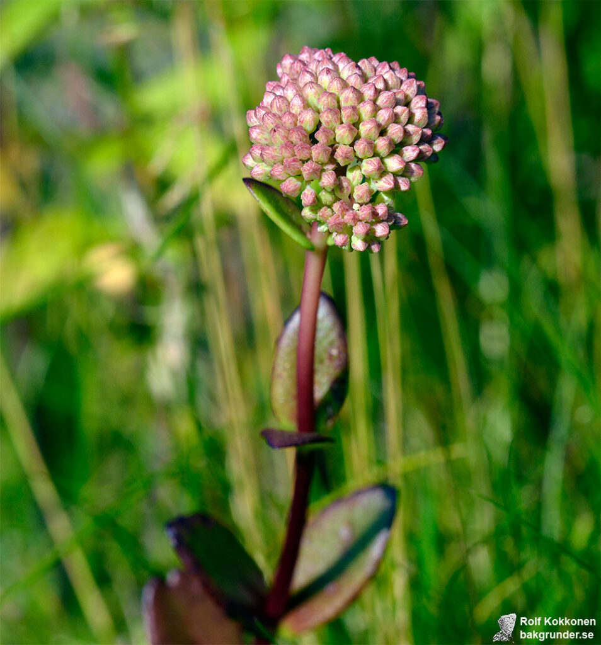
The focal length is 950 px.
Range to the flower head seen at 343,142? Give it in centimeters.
17.0 centimeters
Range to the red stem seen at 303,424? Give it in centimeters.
19.1 centimeters
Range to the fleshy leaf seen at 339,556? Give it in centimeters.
21.4 centimeters
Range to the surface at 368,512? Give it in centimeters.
21.2 centimeters
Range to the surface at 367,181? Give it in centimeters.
17.6 centimeters
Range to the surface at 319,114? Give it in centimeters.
17.3 centimeters
